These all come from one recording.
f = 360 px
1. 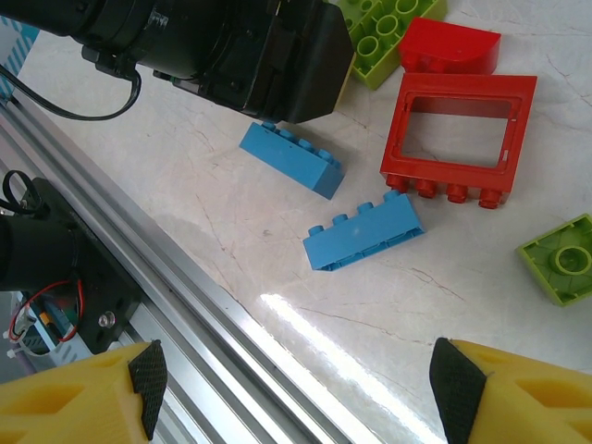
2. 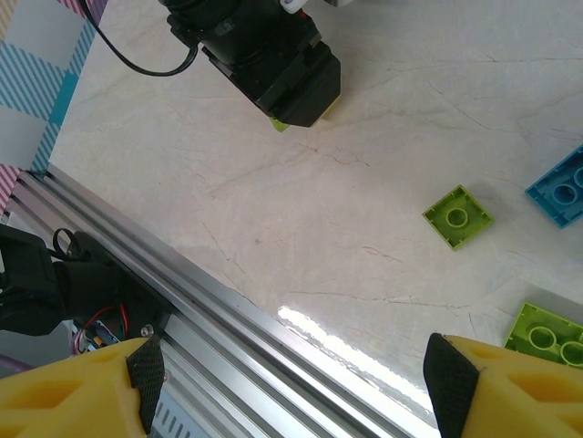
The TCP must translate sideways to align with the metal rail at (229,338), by 58 mm left.
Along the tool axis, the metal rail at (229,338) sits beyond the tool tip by 187 mm.
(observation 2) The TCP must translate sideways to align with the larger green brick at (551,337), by 151 mm right.
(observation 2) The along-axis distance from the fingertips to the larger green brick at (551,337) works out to 87 mm.
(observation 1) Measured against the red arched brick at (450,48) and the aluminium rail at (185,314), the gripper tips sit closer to the red arched brick.
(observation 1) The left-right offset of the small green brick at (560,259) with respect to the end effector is 123 mm right.
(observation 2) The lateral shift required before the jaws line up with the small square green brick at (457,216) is 111 mm right.
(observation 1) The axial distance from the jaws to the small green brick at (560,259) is 76 mm.
